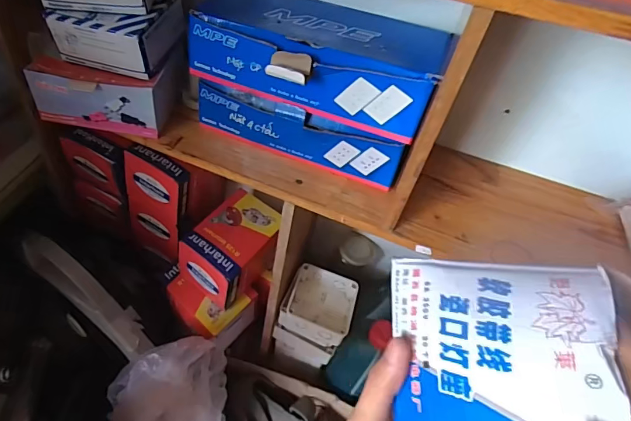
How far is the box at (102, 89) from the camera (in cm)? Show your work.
Edges: (28, 86), (186, 71)
Physical size: about 23.5 cm
Size in pixels = sqrt((186 - 28)^2 + (86 - 71)^2) = 159 px
Focal length: about 430 px
Depth = focal length * physical size / size in pixels = 430 * 23.5 / 159 = 63.6 cm
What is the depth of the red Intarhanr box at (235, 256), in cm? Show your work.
Edges: (196, 283), (272, 207)
Physical size: about 20.2 cm
Size in pixels = sqrt((272 - 196)^2 + (283 - 207)^2) = 107 px
Depth = focal length * physical size / size in pixels = 430 * 20.2 / 107 = 81.2 cm
